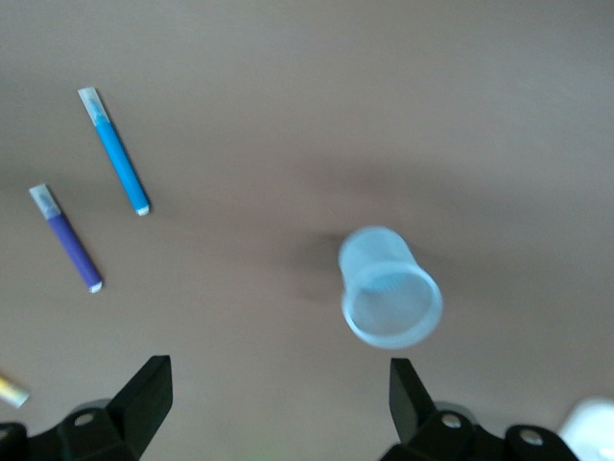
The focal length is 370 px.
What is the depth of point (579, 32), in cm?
34.8
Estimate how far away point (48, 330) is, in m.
0.473
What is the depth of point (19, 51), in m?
0.352
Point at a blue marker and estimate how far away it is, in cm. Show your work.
Location: (116, 150)
Endpoints: (85, 87), (146, 214)
Span in the image = √((146 − 85)² + (214 − 87)²) = 141 px
Real span ≈ 13.7 cm
Depth = focal length × real span ÷ span in the image = 370 × 13.7 ÷ 141 = 36.0 cm
